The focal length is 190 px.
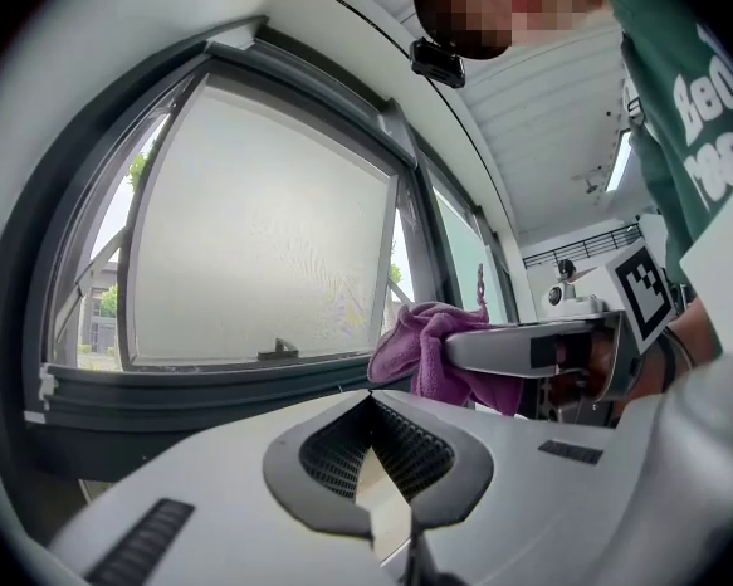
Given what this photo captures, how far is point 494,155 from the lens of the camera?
1513 millimetres

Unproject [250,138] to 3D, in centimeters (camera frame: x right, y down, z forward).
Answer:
(-32.2, -43.5, 40.1)

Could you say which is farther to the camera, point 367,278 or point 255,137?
point 367,278

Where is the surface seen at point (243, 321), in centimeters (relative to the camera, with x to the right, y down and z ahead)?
(-29.4, 6.6, 40.4)

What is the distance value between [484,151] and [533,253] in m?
2.622

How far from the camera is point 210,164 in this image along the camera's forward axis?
0.340m

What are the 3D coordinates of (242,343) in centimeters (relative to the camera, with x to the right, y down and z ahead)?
(-29.8, 12.0, 39.8)

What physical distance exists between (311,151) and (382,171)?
30.3 centimetres

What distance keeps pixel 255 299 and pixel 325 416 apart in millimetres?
436

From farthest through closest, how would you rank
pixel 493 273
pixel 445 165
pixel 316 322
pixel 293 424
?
pixel 493 273
pixel 445 165
pixel 316 322
pixel 293 424

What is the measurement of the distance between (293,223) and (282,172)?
0.156 metres

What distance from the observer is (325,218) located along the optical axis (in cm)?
56.8

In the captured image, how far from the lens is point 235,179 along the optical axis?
38.6cm

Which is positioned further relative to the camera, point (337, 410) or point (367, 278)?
point (367, 278)

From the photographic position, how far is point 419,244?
25.18 inches

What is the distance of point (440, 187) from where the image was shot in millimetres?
1318

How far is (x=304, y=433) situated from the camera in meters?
0.061

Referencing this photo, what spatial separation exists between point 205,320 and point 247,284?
12.6cm

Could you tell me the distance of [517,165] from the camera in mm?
1583

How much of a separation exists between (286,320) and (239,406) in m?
0.323

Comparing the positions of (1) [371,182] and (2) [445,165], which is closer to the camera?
(1) [371,182]

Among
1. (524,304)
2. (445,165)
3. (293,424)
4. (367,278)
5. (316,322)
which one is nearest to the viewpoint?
(293,424)

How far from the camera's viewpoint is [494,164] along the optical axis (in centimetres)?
145.5
